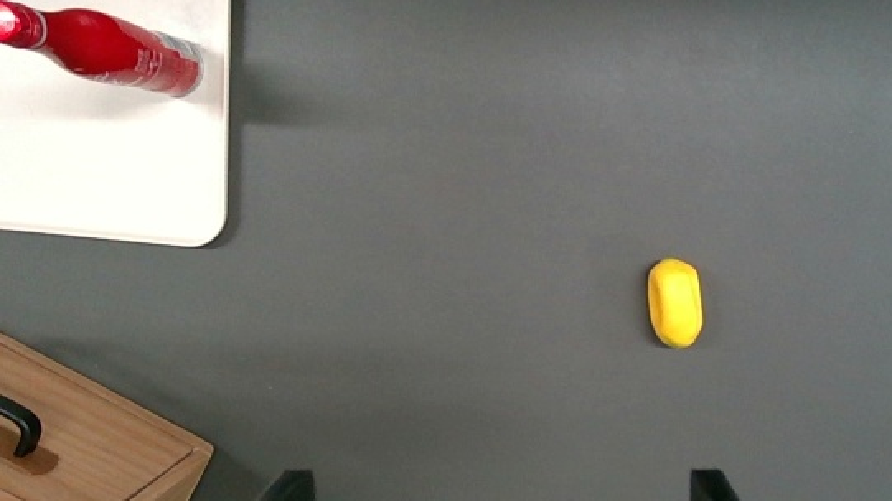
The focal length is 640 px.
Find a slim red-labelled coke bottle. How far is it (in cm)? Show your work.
Position in the image: (96, 45)
Opposite edges: (89, 78), (107, 15)
Apparent size = √((107 − 89)² + (78 − 15)²) = 66 px
Real size ≈ 5.0 cm
Distance = focal length × real size ÷ apparent size = 640 × 5.0 ÷ 66 = 48.5 cm
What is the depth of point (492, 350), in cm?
61.5
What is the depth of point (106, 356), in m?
0.619
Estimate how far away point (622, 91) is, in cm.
57.8
